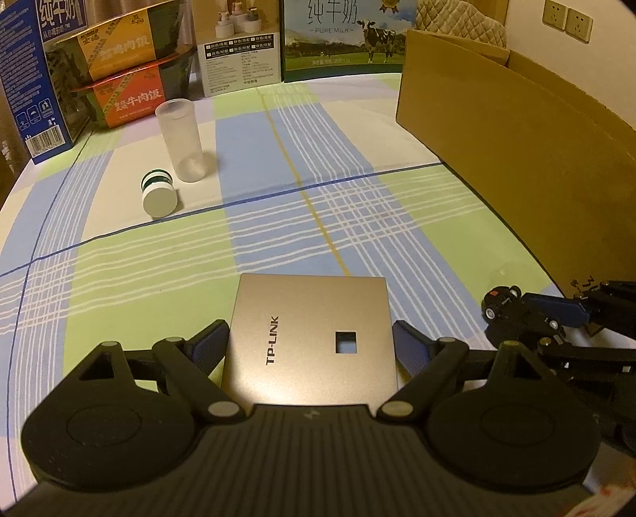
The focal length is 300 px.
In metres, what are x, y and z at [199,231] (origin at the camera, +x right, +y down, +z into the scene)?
(-0.090, -0.017, 0.227)

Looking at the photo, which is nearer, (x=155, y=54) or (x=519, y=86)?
(x=519, y=86)

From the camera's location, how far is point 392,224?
0.23 meters

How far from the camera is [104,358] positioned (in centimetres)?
7.4

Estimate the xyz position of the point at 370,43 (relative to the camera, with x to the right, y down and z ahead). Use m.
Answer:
(0.108, -0.380, 0.435)

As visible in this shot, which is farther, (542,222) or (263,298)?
(542,222)

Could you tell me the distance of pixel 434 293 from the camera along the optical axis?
0.19 metres

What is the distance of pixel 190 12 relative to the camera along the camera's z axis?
0.30 meters

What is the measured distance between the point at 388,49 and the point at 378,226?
441 millimetres

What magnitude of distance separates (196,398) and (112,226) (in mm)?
235

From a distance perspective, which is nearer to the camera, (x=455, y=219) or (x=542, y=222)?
(x=542, y=222)

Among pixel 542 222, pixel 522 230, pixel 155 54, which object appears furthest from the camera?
pixel 155 54

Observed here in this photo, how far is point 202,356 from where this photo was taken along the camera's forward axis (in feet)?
0.37

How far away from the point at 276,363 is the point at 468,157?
25.8 cm

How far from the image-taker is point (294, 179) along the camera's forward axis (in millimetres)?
269

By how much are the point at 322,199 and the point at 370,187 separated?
49mm

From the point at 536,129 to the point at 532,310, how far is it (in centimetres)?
13.7

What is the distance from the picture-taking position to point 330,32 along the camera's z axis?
39.5cm

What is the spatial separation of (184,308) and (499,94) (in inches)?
11.64

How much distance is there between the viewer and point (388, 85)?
0.45 meters

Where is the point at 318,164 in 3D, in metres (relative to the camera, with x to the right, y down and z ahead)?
(0.007, -0.086, 0.284)

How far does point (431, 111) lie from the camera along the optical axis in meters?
0.28

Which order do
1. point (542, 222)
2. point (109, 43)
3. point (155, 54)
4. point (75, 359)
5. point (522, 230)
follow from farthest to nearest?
point (155, 54) → point (109, 43) → point (522, 230) → point (542, 222) → point (75, 359)
